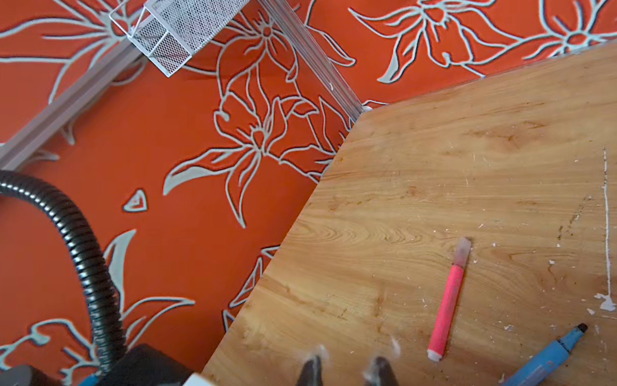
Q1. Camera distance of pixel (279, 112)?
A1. 79.1 centimeters

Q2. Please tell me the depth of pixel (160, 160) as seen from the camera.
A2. 65.7 centimeters

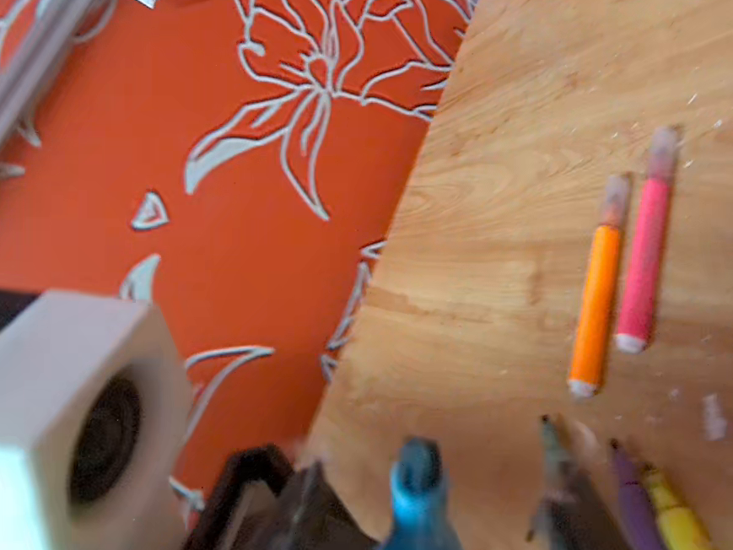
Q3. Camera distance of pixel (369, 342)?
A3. 64.3 centimeters

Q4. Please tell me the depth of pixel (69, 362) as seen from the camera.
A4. 9.3 centimeters

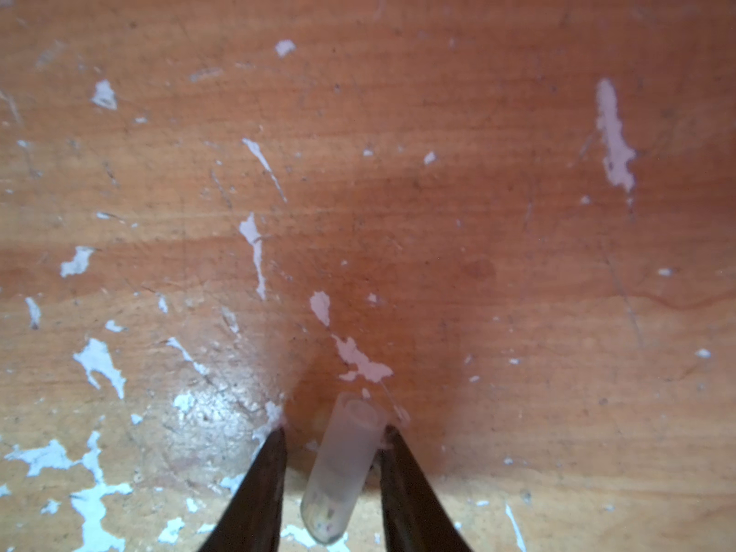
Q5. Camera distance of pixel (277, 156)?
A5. 8.2 centimeters

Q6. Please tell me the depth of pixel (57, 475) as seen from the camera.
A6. 9.1 centimeters

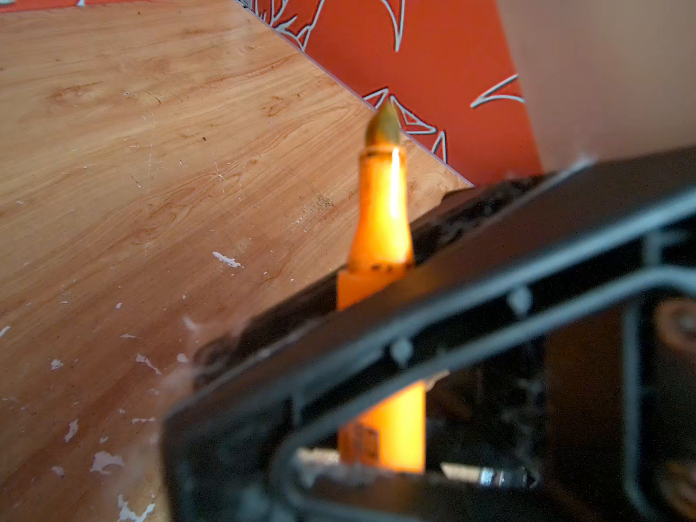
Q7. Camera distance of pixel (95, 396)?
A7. 19.6 centimeters

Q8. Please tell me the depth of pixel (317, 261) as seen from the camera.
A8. 31.7 centimeters

